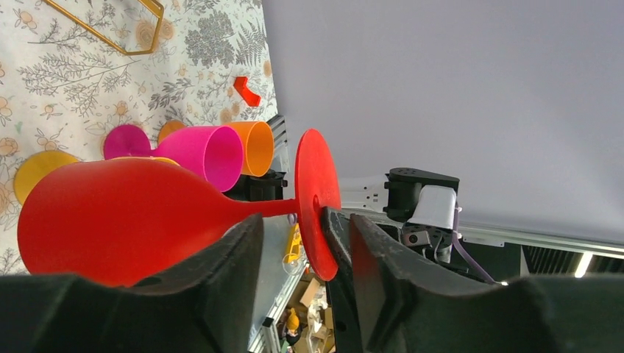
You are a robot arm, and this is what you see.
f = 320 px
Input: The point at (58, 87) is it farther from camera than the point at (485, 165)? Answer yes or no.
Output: no
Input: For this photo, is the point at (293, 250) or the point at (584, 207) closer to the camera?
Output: the point at (584, 207)
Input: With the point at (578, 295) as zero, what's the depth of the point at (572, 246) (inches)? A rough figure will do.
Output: about 29 in
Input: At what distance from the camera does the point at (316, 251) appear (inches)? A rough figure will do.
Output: about 6 in
